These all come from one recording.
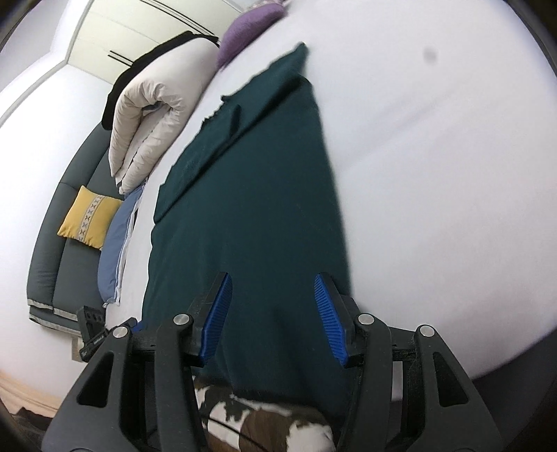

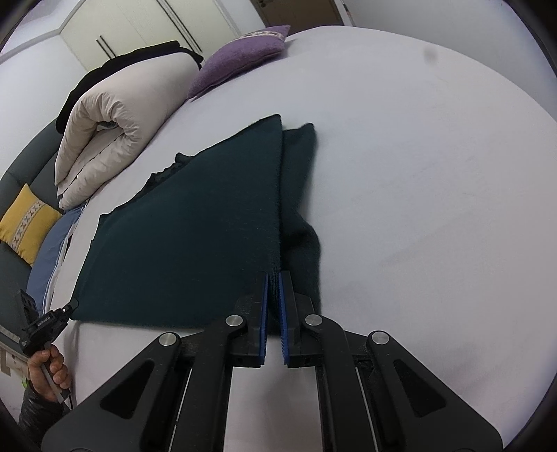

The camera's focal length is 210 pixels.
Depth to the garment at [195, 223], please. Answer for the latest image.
24.4 cm

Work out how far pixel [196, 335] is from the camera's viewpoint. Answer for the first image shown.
7.2 cm

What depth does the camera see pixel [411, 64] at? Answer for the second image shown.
28.7 cm

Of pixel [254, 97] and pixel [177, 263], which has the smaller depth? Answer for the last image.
pixel [177, 263]

